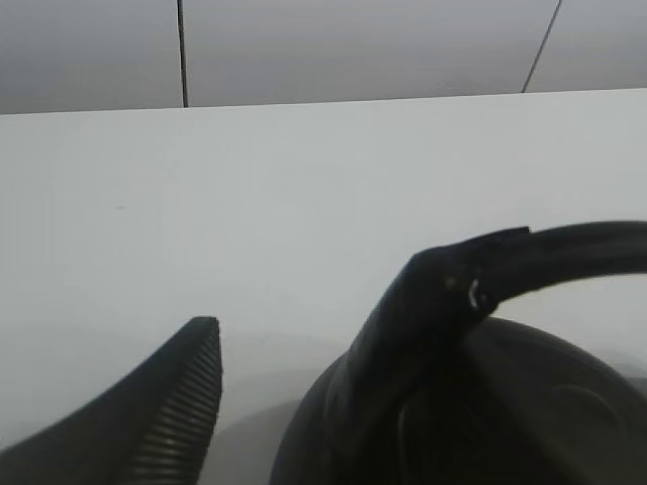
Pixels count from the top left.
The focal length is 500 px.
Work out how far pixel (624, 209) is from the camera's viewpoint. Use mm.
324

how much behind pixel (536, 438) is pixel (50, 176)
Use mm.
248

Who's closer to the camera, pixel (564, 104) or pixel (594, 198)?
pixel (594, 198)

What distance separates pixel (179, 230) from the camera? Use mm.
287

